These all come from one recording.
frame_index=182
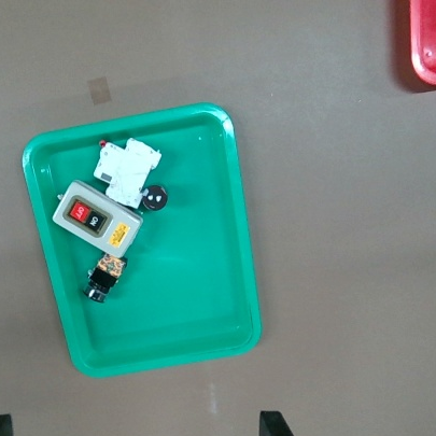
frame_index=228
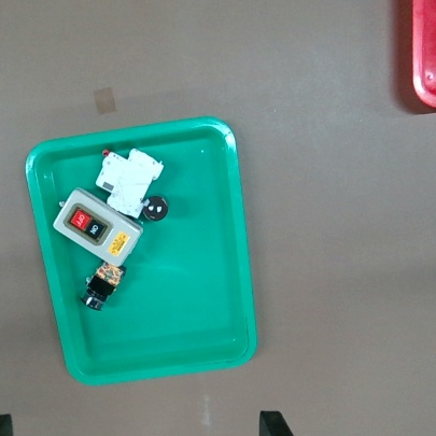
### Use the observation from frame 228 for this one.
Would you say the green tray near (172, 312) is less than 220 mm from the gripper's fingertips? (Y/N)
N.

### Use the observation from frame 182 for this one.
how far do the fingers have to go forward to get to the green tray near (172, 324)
423 mm.

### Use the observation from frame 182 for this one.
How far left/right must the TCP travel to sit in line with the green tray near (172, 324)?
Right: 21 mm.

